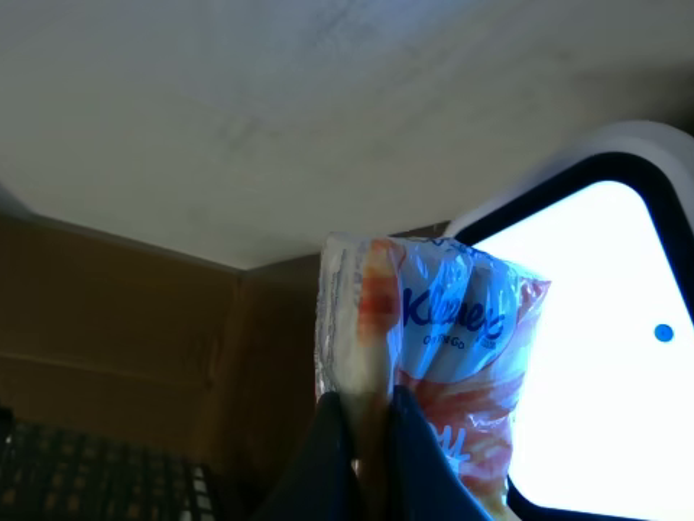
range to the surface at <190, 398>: 33 in
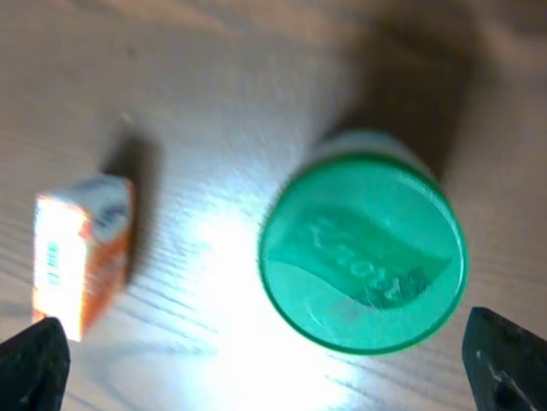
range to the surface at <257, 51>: 8 in
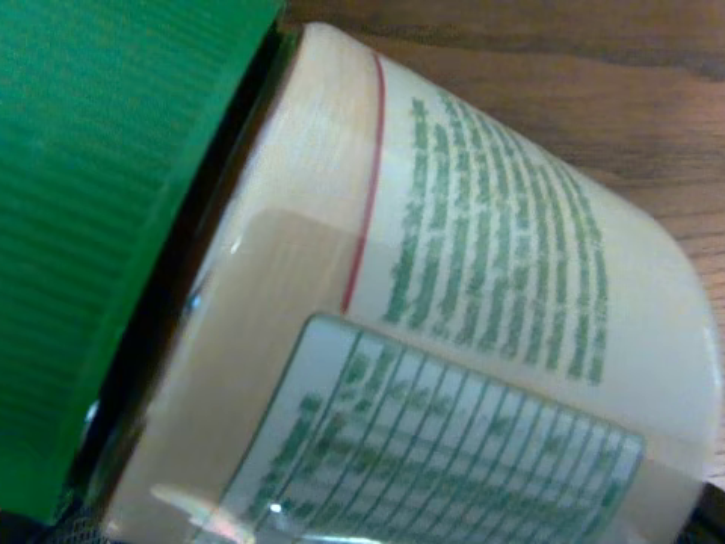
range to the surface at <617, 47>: 4 in
